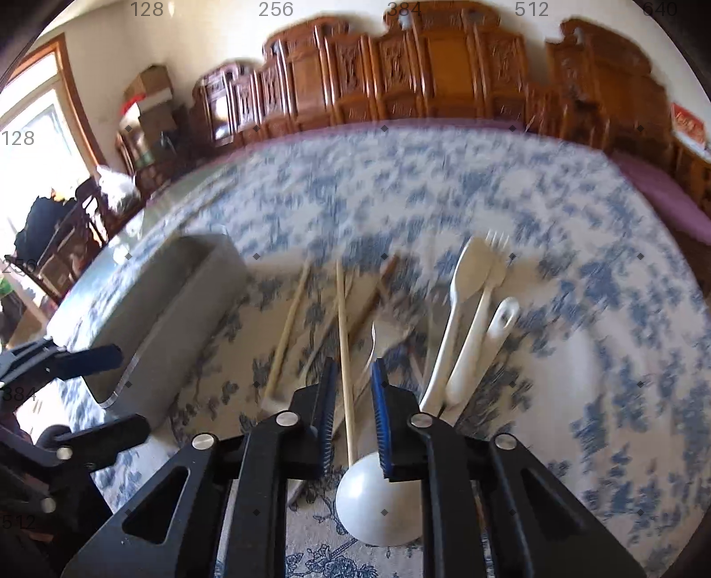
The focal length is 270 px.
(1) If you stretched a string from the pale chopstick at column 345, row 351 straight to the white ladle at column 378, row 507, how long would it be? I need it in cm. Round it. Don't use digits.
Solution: eleven centimetres
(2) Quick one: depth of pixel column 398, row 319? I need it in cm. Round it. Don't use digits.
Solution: twenty centimetres
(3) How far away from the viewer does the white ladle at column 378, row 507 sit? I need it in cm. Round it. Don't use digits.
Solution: ten centimetres
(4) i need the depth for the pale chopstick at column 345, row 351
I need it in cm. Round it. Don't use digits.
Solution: nineteen centimetres
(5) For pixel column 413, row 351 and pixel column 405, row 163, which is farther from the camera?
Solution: pixel column 405, row 163
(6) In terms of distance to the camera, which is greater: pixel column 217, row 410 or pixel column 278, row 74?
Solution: pixel column 278, row 74
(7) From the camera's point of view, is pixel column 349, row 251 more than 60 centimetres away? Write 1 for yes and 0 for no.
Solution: 0
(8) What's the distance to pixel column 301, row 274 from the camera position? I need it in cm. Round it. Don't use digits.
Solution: twenty-six centimetres
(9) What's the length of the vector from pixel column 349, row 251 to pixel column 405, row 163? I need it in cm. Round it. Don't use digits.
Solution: twenty-three centimetres
